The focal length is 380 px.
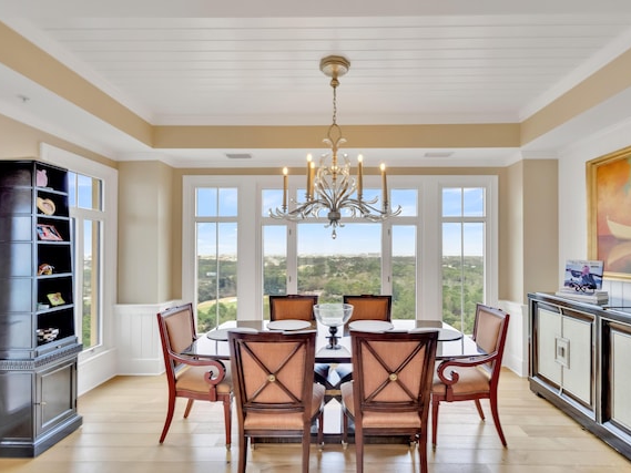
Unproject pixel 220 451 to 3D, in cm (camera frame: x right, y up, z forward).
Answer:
(-67, -150, 261)

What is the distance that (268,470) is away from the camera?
94.5 inches

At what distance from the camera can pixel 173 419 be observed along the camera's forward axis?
3.12 meters

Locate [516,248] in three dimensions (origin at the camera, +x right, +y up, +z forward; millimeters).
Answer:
(2256, -137, 4306)

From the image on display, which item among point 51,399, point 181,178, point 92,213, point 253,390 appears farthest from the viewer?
point 181,178

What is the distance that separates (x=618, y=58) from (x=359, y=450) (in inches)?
118

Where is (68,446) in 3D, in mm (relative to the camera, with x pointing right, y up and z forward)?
(-1772, -1509, 2654)

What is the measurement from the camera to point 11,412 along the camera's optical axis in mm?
2512

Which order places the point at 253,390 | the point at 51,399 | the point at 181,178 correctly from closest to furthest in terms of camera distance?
the point at 253,390
the point at 51,399
the point at 181,178

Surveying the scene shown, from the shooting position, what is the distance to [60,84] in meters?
2.56

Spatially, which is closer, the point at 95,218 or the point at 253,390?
the point at 253,390

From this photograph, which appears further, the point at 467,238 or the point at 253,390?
the point at 467,238

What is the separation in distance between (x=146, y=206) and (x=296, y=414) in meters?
3.00

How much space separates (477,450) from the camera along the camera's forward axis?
2.67 m

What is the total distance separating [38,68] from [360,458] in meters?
3.10

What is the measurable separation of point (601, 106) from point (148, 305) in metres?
4.51

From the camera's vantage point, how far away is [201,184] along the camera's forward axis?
459 centimetres

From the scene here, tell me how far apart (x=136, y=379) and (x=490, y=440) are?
3.43 meters

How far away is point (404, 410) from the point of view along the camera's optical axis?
2170 mm

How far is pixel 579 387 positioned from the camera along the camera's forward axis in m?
3.03

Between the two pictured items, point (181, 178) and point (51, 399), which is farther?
point (181, 178)

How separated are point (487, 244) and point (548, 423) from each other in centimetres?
208

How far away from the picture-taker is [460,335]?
2814mm
